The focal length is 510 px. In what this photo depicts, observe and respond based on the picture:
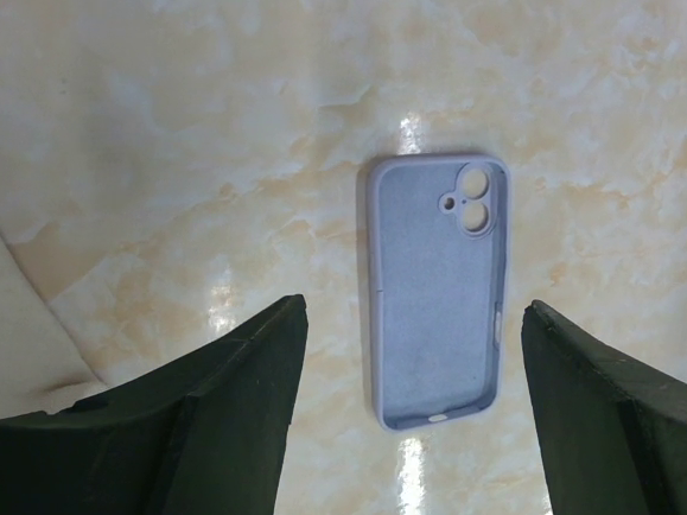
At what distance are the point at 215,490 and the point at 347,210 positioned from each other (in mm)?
179

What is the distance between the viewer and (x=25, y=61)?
0.21 m

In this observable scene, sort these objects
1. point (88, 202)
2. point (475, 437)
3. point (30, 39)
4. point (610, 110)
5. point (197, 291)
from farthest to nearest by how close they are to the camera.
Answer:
point (475, 437) > point (610, 110) > point (197, 291) > point (88, 202) > point (30, 39)

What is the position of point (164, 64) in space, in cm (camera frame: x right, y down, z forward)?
(-7.3, -7.9, 21.8)

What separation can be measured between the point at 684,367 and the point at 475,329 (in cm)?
18.6

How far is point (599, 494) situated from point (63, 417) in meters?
0.08

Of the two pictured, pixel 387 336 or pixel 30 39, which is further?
pixel 387 336

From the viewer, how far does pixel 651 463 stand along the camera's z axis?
0.208 feet

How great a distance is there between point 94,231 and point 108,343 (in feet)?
0.17

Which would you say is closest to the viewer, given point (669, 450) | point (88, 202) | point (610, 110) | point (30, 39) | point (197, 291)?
point (669, 450)

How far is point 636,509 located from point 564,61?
0.816 feet

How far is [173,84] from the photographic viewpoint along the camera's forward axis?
221 millimetres

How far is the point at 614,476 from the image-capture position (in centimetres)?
7.6

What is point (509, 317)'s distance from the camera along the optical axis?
29.7 centimetres

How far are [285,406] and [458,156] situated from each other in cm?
17.1

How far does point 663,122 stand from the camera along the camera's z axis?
11.20 inches

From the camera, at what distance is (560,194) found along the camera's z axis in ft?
0.92

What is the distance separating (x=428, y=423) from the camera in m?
0.30

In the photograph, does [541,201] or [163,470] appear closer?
[163,470]

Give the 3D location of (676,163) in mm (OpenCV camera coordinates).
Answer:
(209, -59, 295)

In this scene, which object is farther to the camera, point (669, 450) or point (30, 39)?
point (30, 39)

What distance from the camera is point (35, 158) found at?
0.714 ft

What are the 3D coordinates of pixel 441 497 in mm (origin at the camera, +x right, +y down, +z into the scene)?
(63, 153, 323)
